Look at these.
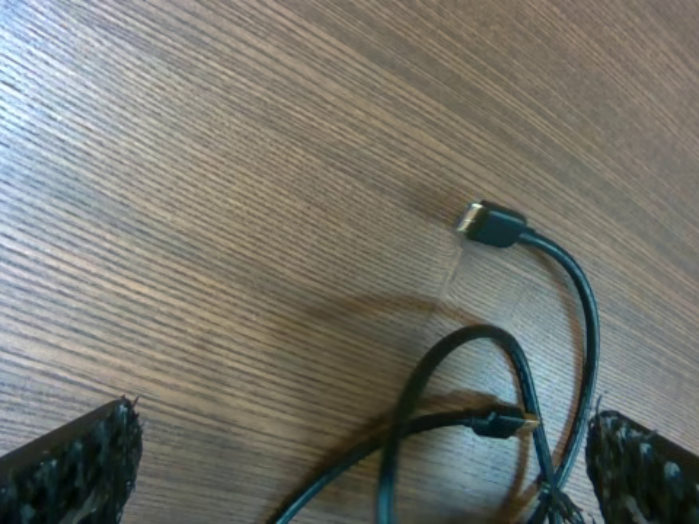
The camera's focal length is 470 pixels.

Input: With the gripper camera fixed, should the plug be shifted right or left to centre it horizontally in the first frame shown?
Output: left
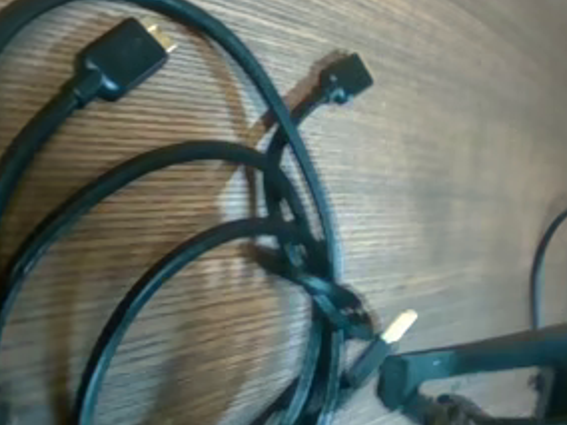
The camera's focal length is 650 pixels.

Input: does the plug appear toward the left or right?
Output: left
